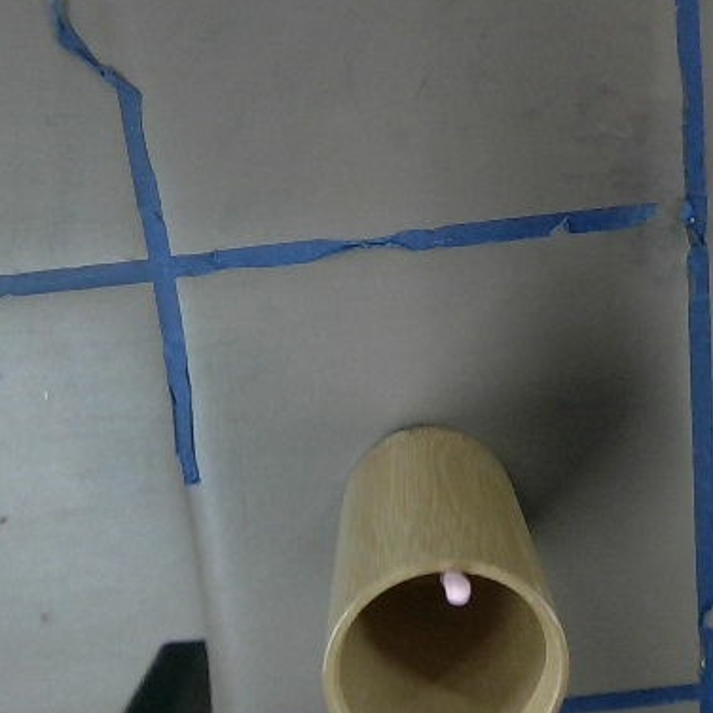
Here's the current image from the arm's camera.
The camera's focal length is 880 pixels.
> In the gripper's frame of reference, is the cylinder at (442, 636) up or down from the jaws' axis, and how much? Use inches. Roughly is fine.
Down 3 inches.
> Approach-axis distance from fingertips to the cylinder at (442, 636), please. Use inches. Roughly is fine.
8 inches.
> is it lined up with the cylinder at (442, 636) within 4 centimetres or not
No.
